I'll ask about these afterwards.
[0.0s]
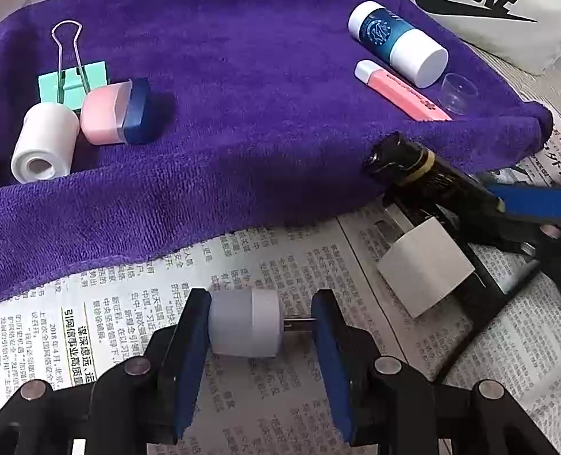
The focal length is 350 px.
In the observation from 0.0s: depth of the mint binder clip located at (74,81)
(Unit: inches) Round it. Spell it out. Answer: six inches
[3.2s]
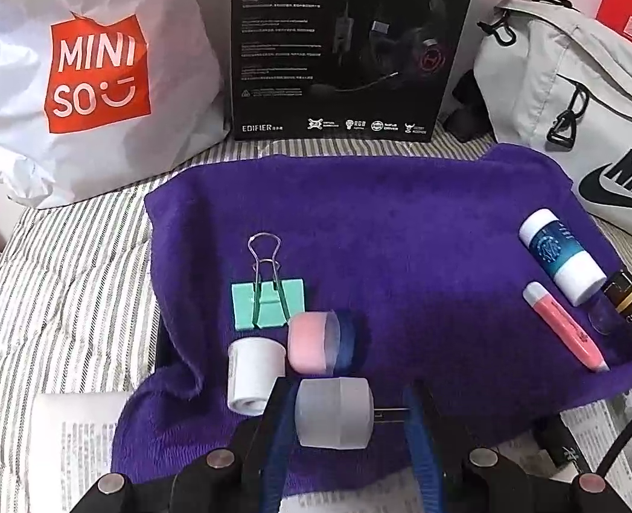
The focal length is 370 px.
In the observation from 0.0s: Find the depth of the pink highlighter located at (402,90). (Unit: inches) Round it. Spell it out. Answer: eight inches
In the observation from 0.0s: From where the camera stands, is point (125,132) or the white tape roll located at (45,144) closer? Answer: the white tape roll located at (45,144)
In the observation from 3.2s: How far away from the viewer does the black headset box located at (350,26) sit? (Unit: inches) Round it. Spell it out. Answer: eleven inches
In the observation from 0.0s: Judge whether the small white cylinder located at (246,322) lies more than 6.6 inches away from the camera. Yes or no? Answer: no
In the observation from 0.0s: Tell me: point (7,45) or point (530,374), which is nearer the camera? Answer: point (530,374)
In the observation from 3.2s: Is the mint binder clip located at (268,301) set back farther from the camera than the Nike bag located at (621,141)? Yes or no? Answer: no
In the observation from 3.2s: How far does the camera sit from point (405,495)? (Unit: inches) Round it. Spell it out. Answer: six inches
